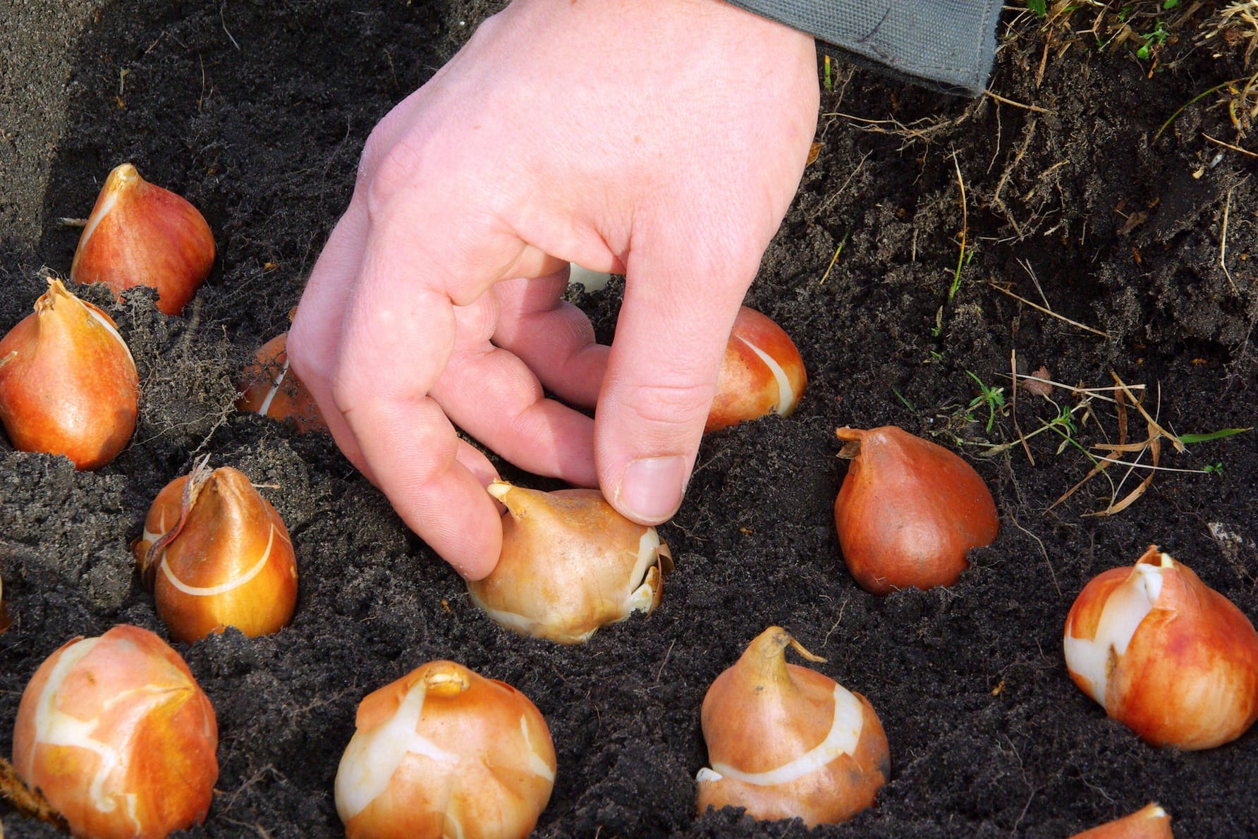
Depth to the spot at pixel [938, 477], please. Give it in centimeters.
29.6 centimetres.
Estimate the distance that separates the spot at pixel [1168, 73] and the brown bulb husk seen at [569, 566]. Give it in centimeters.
16.7 centimetres.
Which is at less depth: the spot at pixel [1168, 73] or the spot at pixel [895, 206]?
The spot at pixel [1168, 73].
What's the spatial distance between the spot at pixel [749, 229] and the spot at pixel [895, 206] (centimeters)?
11.2 centimetres.
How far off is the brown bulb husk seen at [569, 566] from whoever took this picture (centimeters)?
28.8 centimetres.
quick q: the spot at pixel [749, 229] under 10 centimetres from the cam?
No.
